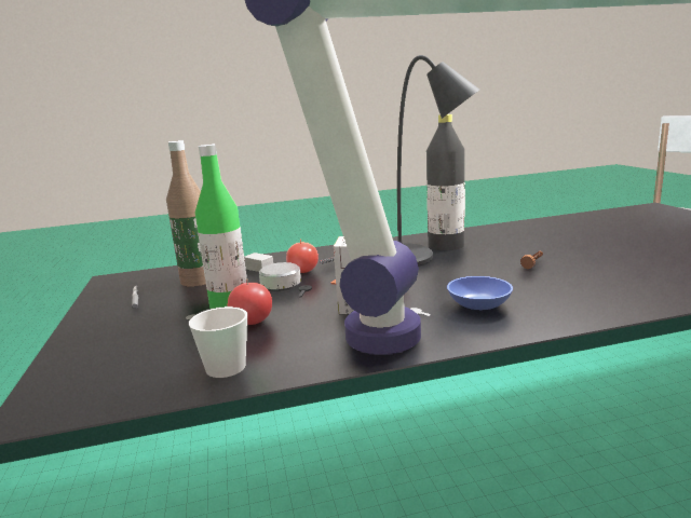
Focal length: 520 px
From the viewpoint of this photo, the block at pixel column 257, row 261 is 1162 mm away.
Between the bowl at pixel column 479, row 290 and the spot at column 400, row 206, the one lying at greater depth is the spot at column 400, row 206.
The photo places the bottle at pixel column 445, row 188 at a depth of 1186 mm.
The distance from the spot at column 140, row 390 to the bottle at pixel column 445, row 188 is 777 mm.
